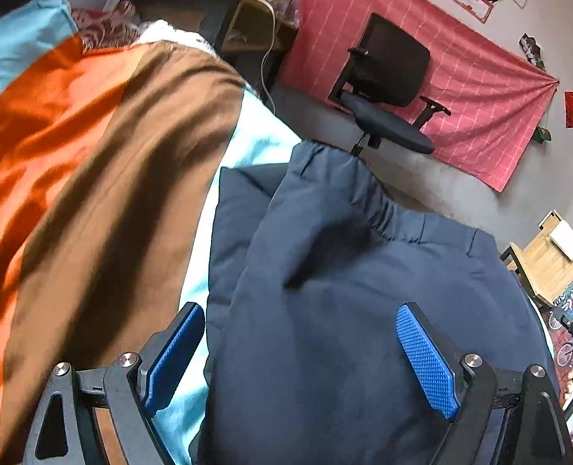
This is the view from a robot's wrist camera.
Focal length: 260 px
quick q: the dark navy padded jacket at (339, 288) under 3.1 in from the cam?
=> No.
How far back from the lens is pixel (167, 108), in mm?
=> The depth is 209 mm.
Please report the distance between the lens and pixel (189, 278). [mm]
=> Pixel (189, 278) sits about 171 mm away.
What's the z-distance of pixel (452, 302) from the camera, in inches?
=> 5.8 in or so.
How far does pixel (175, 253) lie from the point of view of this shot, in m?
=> About 0.177 m from the camera.
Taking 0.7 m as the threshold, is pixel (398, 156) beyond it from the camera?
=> Yes.
